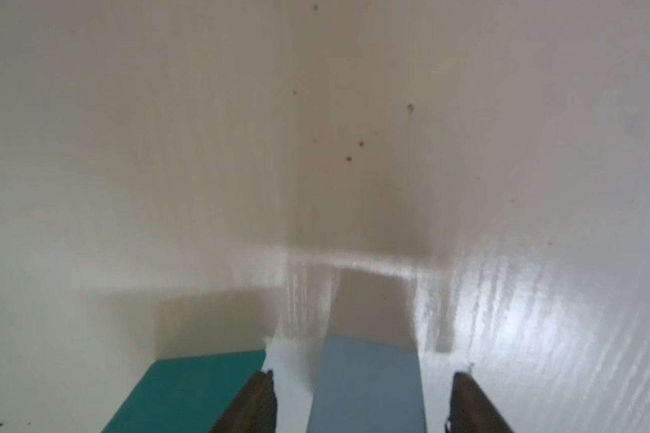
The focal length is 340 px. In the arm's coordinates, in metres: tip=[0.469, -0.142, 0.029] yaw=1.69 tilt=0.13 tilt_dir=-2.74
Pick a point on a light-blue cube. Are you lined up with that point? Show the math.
Light-blue cube: pixel (365, 411)
Where the gripper would land: (362, 389)
Gap right in the picture ≈ 0.002 m
Gap up in the picture ≈ 0.007 m (measured parallel to the ground, though from here the point appears below the landing spot)
Picture right, in the arm's axes = (cos(yaw), sin(yaw)) = (cos(1.69), sin(1.69)) = (-0.119, 0.993)
Picture up, in the arm's axes = (-sin(yaw), cos(yaw)) = (-0.993, -0.119)
Move = gap right × picture right + gap up × picture up = 0.002 × (-0.119, 0.993) + 0.007 × (-0.993, -0.119) = (-0.007, 0.001) m
Target = tip + move = (0.469, -0.142) + (-0.007, 0.001) = (0.462, -0.141) m
Distance to move = √((-0.007)² + 0.001²) = 0.007 m
Lined up (within 0.02 m)? 0.007 < 0.02, so yes
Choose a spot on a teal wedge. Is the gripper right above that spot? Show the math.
Teal wedge: pixel (176, 411)
Where the gripper would land: (362, 389)
Gap right in the picture ≈ -0.051 m
Gap up in the picture ≈ -0.004 m
Picture right, in the arm's axes = (cos(yaw), sin(yaw)) = (cos(1.69), sin(1.69)) = (-0.119, 0.993)
Picture up, in the arm's axes = (-sin(yaw), cos(yaw)) = (-0.993, -0.119)
Move = gap right × picture right + gap up × picture up = -0.051 × (-0.119, 0.993) + (-0.004) × (-0.993, -0.119) = (0.010, -0.050) m
Target = tip + move = (0.469, -0.142) + (0.010, -0.050) = (0.479, -0.192) m
Distance to move = √(0.010² + (-0.050)²) = 0.051 m
Lined up (within 0.02 m)? 0.051 ≥ 0.02, so no
